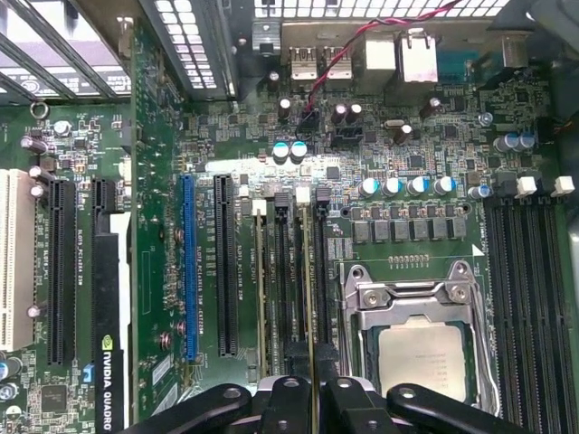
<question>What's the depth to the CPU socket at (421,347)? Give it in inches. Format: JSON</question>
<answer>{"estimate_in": 7}</answer>
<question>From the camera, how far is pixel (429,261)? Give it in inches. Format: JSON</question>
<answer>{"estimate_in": 7}</answer>
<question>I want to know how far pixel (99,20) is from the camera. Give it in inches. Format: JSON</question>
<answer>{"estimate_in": 5}</answer>
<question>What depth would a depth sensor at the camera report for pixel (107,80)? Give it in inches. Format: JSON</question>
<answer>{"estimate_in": 7}</answer>
